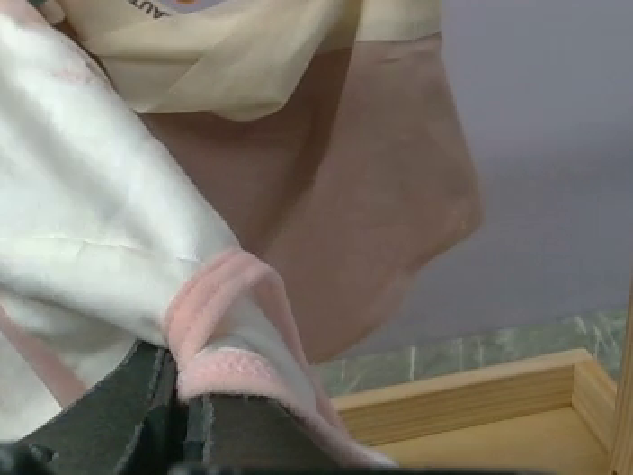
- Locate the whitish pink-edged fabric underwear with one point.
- (x=65, y=220)
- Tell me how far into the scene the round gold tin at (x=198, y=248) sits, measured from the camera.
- No round gold tin in view, so I can't say.
